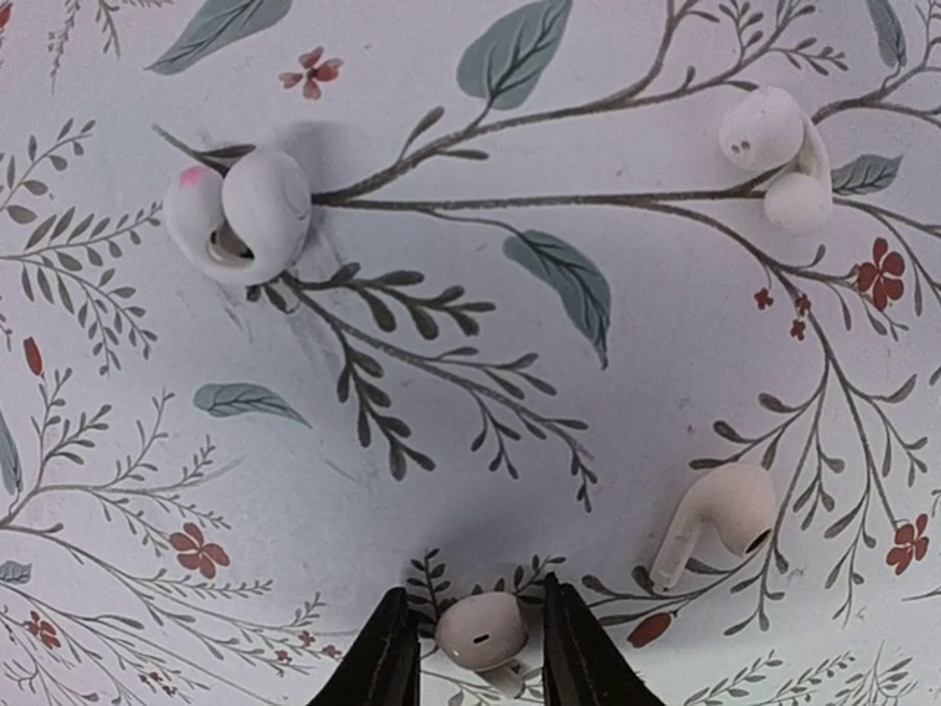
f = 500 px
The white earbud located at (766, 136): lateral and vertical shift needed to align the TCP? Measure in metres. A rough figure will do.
0.05 m right, 0.09 m up
